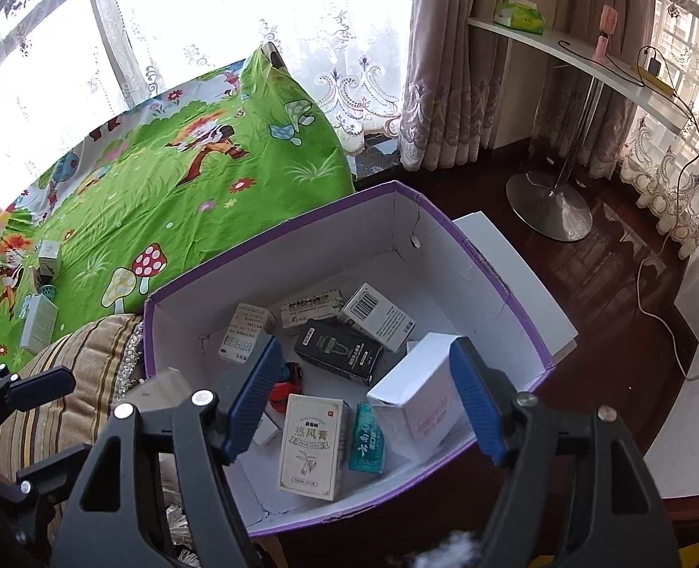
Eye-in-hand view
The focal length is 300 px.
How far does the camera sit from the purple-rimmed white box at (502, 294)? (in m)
0.223 m

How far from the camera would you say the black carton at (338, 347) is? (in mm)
289 mm

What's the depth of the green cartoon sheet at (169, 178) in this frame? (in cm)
38.2 cm

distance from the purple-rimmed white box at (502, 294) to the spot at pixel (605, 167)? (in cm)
139.4 cm

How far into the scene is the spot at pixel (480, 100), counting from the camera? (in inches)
33.5 in

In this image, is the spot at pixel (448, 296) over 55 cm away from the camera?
no

